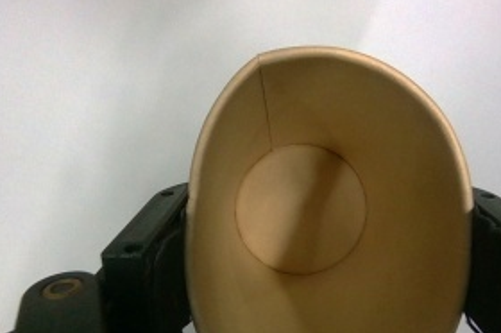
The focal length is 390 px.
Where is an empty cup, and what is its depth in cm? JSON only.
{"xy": [301, 212], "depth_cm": 16.0}
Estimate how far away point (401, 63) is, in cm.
24.4
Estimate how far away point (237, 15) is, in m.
0.243
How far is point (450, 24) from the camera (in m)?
0.245
